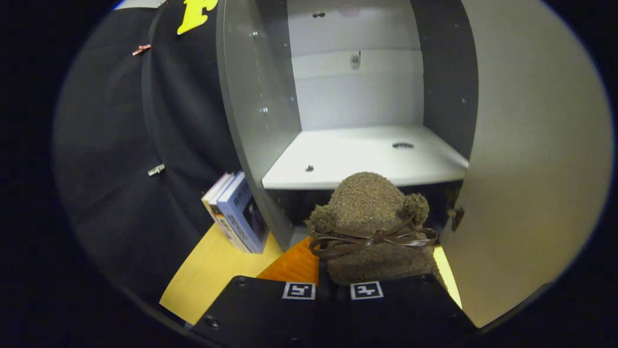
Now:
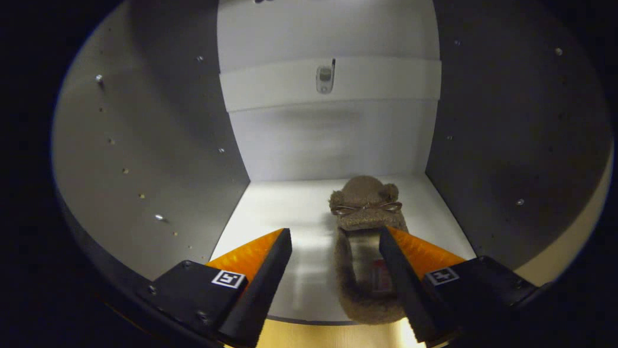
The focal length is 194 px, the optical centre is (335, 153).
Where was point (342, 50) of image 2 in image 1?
[364, 46]
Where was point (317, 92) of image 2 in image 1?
[351, 69]
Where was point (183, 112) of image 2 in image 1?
[278, 69]
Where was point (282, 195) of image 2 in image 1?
[327, 132]
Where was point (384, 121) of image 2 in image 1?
[391, 86]
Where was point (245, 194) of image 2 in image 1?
[297, 137]
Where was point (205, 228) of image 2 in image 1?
[279, 137]
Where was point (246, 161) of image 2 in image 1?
[301, 113]
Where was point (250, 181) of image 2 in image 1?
[302, 130]
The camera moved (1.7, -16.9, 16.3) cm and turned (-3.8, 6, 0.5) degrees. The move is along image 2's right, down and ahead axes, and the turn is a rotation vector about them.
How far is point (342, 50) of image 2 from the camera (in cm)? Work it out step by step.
Same point in image 1: (364, 46)
Lens distortion: too large to triangulate
Depth ≈ 23.1 cm
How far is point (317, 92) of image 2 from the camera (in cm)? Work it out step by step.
Same point in image 1: (351, 69)
Lens distortion: too large to triangulate
Depth ≈ 26.2 cm
